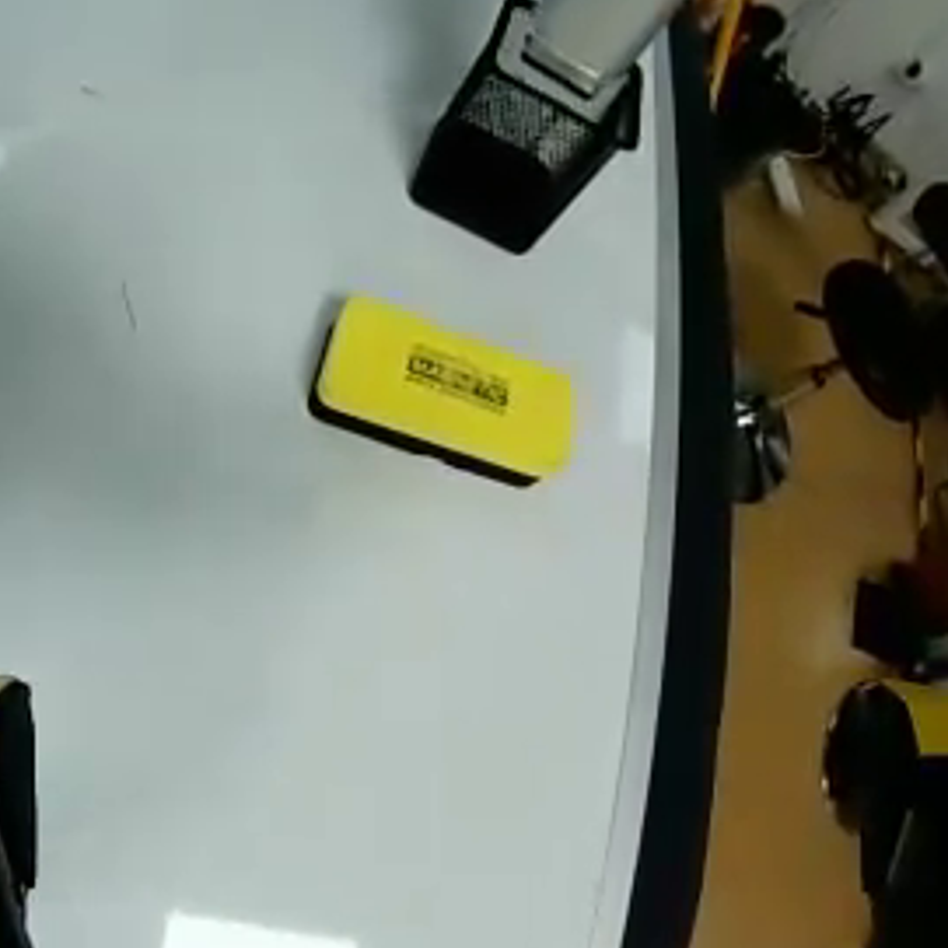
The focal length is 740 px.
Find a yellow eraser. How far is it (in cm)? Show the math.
Pixel: (404, 379)
Opposite edges: (327, 353), (568, 438)
Apparent size = √((568 - 327)² + (438 - 353)²) = 256 px
Actual size ≈ 10.8 cm
Distance from the camera = focal length · actual size / apparent size = 740 · 10.8 / 256 = 31.2 cm
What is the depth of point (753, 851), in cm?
113.6
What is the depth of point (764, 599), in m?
1.40
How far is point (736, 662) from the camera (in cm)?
130.9
